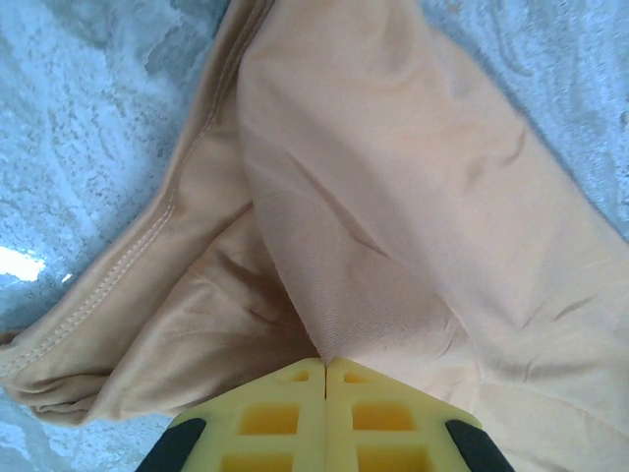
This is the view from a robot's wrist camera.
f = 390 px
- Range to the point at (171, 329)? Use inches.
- Approximately 5.9 inches.
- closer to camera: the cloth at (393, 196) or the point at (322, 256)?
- Closer: the point at (322, 256)
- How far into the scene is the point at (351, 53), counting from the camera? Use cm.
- Its depth is about 14.0 centimetres.
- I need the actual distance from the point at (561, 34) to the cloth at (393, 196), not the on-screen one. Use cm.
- Estimated: 10.8 centimetres.
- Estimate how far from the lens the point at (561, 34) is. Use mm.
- The point at (561, 34) sits about 174 millimetres away.
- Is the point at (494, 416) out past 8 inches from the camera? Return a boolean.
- true
